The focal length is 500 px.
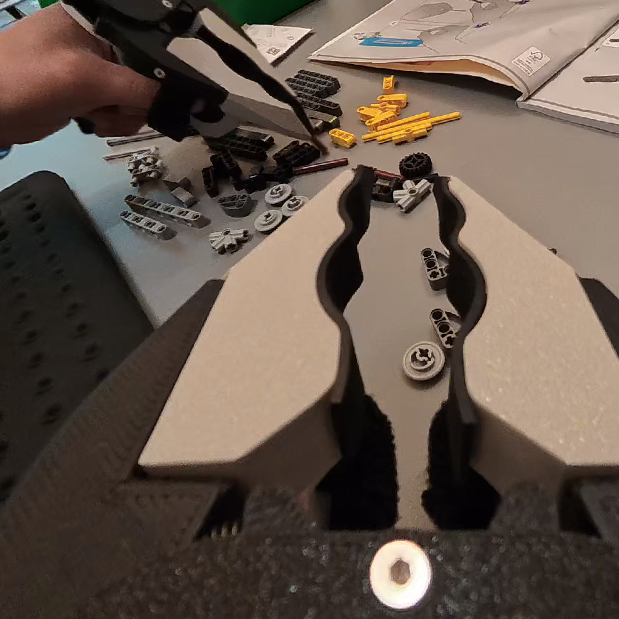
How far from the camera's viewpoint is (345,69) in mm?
426

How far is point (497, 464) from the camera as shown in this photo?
0.230 ft

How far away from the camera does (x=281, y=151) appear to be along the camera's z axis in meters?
0.359

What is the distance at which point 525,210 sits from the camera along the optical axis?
244mm

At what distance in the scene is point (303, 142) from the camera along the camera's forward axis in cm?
35.7

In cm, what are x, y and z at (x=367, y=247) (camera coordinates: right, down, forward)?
(3.6, -3.7, 27.5)

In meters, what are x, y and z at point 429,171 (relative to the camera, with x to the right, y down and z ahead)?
(0.078, -0.088, 0.292)

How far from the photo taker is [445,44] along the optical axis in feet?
1.172

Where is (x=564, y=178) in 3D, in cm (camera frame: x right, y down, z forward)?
(14.3, -7.4, 24.5)

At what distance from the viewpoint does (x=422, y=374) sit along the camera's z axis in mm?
210

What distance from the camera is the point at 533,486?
60mm

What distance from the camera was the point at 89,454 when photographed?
0.076 meters
